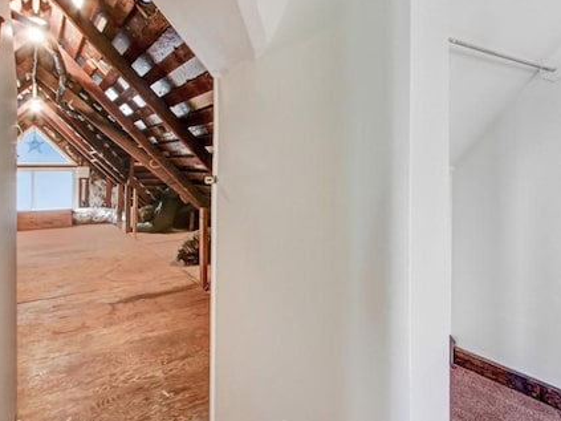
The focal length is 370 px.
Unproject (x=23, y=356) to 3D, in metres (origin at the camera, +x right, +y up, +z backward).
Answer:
(-1.48, -0.83, -2.24)

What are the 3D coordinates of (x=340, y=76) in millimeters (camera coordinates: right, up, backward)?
(125, 280, -742)

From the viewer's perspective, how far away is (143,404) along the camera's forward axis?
5.95 ft

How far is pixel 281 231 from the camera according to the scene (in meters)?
0.98

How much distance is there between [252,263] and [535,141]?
144 centimetres

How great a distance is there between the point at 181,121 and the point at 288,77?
1.84 meters

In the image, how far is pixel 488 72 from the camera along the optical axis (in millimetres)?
1460

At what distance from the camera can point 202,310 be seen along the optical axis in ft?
9.88

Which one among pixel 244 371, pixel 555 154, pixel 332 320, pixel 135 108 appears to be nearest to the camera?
pixel 332 320

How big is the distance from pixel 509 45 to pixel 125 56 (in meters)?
2.18

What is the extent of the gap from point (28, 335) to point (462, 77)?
9.63 feet

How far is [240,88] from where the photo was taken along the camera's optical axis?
3.79ft

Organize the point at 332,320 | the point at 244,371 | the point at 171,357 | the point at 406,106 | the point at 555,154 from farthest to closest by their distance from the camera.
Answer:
1. the point at 171,357
2. the point at 555,154
3. the point at 244,371
4. the point at 332,320
5. the point at 406,106

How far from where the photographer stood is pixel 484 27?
4.08ft

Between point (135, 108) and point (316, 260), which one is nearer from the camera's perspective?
point (316, 260)

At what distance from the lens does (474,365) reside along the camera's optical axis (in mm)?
1997

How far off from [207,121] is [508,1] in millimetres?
1728

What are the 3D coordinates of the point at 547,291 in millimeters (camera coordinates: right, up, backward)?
(1236, -370, -1695)

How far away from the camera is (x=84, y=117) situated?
381 cm

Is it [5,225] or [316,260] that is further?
[5,225]

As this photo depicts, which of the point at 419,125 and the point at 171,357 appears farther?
the point at 171,357

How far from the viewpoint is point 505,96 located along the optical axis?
1647 millimetres

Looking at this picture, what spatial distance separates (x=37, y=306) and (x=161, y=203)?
4.77m
